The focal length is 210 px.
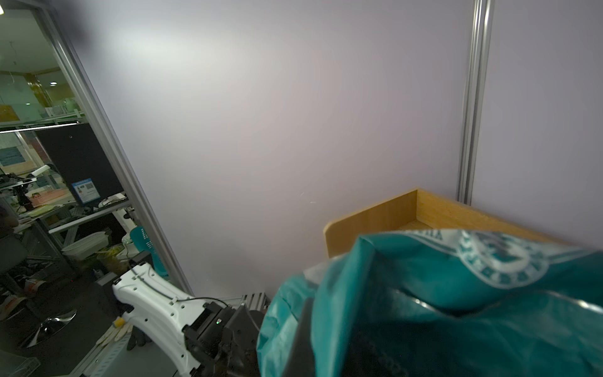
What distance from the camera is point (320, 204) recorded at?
64.1cm

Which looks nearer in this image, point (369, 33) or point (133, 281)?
point (133, 281)

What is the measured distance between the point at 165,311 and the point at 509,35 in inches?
33.65

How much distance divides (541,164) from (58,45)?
3.585 feet

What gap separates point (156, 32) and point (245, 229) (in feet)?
1.674

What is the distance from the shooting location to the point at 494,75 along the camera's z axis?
1.685 feet

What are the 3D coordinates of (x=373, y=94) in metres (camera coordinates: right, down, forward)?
(0.173, -0.232, 0.553)

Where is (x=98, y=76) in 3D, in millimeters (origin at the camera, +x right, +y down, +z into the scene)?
(-503, -252, 507)

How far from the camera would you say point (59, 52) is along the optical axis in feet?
1.542

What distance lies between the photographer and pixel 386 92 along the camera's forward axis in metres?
0.555

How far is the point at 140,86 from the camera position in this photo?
20.26 inches

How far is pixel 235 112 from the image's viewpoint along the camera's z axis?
1.786ft

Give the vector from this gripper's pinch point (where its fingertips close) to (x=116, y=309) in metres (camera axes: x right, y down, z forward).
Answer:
(-0.347, 0.150, 0.283)

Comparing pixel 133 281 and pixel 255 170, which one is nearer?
pixel 133 281

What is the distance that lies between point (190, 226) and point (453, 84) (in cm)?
84.6

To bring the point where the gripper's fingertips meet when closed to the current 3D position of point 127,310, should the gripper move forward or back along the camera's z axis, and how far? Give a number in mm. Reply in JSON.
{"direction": "forward", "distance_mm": 291}

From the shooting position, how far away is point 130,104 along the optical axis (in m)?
0.530

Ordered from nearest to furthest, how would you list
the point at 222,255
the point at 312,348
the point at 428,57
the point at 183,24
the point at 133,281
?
1. the point at 312,348
2. the point at 133,281
3. the point at 183,24
4. the point at 428,57
5. the point at 222,255

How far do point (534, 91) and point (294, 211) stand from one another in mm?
618

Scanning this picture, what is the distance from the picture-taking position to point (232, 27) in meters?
0.479

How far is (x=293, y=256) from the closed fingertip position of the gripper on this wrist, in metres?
0.631

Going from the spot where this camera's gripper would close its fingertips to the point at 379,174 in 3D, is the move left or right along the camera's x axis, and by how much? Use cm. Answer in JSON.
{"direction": "right", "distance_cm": 20.8}

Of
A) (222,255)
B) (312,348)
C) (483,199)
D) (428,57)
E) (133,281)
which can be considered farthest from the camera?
(222,255)

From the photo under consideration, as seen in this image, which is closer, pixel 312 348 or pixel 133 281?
pixel 312 348

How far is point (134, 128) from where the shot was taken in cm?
55.2

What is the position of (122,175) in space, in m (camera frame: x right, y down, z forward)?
(-0.504, -0.035, 0.573)

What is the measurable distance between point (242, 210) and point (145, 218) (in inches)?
11.11
